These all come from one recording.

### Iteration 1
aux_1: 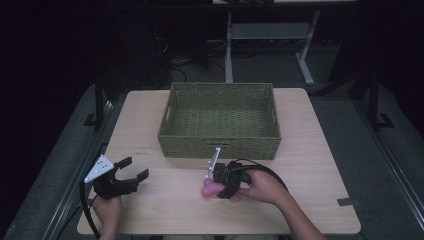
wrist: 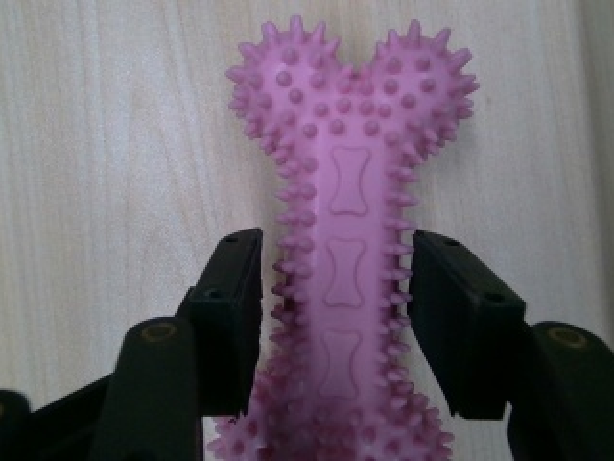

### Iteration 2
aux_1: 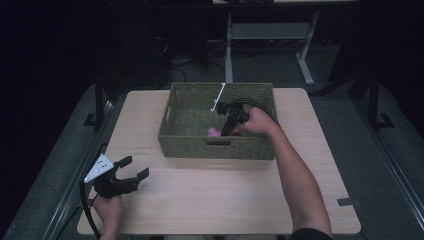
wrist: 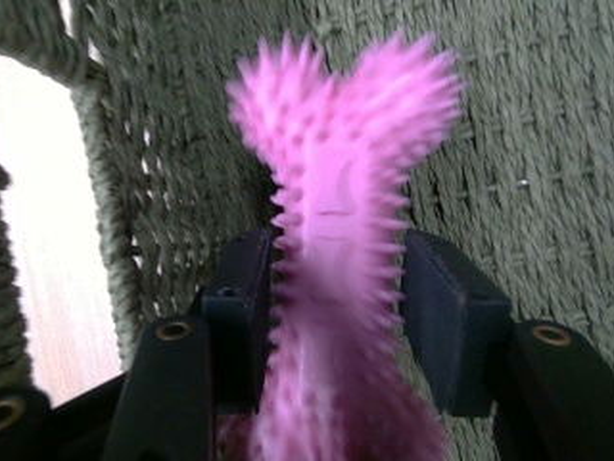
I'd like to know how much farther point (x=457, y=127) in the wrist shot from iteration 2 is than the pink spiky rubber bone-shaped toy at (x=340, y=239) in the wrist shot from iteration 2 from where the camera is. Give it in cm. 7.5 cm
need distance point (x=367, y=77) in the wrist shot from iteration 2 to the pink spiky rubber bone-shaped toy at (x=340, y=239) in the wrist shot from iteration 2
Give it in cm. 3.1 cm
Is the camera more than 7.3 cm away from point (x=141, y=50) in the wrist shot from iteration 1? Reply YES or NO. YES
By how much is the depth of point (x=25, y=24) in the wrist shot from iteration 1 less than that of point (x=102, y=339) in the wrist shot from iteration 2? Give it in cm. 5.9 cm
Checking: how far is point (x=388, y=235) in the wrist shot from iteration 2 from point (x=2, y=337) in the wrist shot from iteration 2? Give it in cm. 6.7 cm
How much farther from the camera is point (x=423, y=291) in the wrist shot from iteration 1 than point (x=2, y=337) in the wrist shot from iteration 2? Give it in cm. 2.3 cm
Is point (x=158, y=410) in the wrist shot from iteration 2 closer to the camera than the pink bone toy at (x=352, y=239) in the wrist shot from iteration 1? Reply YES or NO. YES
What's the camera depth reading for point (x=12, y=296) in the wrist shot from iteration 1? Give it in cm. 12.3 cm
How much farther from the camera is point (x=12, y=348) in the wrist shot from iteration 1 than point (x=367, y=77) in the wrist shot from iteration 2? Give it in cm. 4.5 cm
